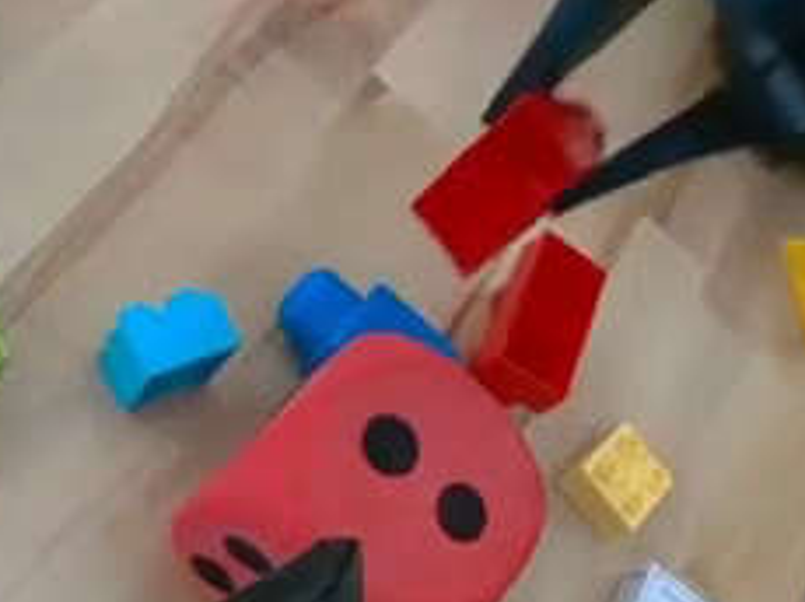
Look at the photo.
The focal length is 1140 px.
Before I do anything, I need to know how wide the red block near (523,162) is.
3.0 centimetres wide.
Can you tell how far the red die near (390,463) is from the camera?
That's 31.2 centimetres.
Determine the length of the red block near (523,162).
Probably 6.1 centimetres.
